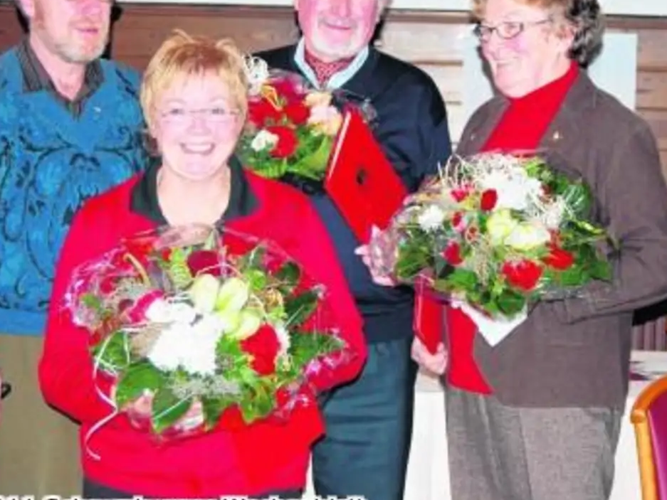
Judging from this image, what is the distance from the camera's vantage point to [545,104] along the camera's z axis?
3.15 meters

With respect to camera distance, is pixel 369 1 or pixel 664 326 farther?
pixel 664 326

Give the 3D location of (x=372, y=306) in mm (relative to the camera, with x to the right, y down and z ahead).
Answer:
(89, 128, 3324)

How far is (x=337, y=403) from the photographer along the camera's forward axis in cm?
332

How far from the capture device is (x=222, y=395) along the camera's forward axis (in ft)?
9.12

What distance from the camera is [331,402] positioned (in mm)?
3312

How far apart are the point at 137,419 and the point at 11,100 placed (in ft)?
2.60

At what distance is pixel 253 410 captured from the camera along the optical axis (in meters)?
2.81

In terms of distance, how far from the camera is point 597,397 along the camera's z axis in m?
3.15

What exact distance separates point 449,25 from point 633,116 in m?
0.55

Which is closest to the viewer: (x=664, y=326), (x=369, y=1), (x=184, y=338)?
(x=184, y=338)

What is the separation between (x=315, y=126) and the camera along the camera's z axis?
127 inches

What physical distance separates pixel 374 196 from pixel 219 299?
63cm

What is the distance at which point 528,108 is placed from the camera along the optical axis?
10.4 feet

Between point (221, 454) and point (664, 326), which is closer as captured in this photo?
point (221, 454)

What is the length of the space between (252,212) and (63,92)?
1.66ft

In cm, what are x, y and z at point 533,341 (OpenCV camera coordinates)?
(43, 20, 313)

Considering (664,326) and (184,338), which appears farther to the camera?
(664,326)

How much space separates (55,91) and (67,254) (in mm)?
379

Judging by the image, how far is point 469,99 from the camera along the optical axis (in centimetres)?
340

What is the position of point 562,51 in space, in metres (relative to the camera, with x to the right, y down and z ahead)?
(0.50, -0.43, 3.16)

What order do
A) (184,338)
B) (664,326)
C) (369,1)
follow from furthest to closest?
1. (664,326)
2. (369,1)
3. (184,338)

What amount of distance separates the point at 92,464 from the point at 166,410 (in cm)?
38
